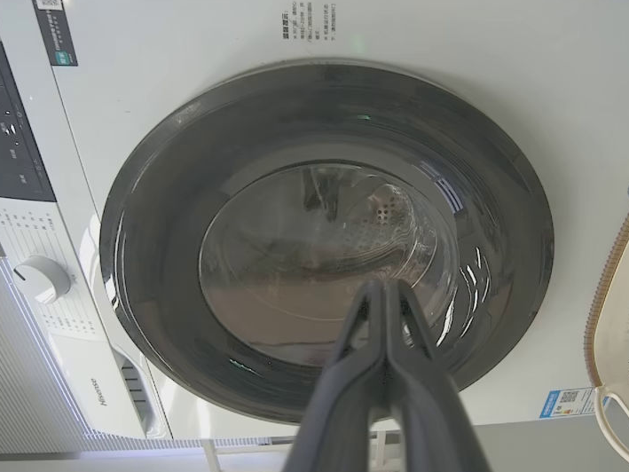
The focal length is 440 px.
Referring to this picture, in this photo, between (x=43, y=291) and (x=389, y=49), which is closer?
(x=389, y=49)

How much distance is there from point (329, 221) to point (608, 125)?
0.962 feet

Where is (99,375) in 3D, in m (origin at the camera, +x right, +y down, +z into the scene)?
(-0.271, 0.178, 0.592)

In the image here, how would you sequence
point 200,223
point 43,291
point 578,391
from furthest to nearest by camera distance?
1. point 578,391
2. point 43,291
3. point 200,223

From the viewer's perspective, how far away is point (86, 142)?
0.410m

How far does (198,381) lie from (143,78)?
1.108ft

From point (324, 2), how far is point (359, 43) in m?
0.041

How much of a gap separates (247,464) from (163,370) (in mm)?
1399

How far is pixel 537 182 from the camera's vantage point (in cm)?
36.5

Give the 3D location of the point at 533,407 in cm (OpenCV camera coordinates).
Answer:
(32.4, 25.7, 61.5)

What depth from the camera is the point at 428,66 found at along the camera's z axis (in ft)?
1.160

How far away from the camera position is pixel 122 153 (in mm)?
412

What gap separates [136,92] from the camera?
37.9 centimetres

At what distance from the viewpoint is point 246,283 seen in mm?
519

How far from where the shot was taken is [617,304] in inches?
18.23

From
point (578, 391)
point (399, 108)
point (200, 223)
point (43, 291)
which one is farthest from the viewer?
point (578, 391)

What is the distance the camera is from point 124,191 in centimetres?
38.5

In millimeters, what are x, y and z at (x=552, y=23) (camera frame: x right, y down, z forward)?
(194, -174, 327)

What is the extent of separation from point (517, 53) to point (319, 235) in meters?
0.270

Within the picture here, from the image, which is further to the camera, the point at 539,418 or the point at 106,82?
the point at 539,418

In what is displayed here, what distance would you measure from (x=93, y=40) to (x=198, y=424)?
48.8 centimetres

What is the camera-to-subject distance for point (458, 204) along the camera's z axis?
0.401m

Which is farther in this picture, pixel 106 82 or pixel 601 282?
pixel 601 282
